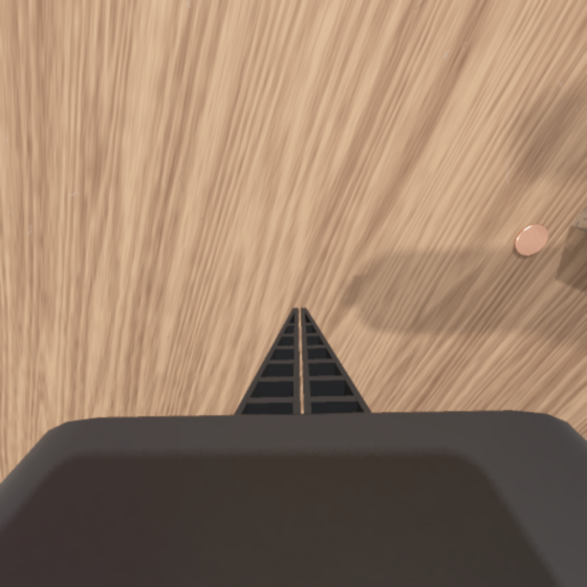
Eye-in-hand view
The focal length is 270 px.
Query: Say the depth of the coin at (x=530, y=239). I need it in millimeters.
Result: 168 millimeters from the camera.
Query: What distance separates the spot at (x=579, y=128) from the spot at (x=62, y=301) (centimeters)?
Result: Somewhere around 33 centimeters.
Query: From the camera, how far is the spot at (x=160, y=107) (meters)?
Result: Estimated at 0.14 meters.
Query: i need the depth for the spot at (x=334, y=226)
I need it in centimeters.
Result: About 17 centimeters.
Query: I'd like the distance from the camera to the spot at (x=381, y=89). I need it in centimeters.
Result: Estimated at 14 centimeters.
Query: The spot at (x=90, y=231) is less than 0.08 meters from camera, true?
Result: no
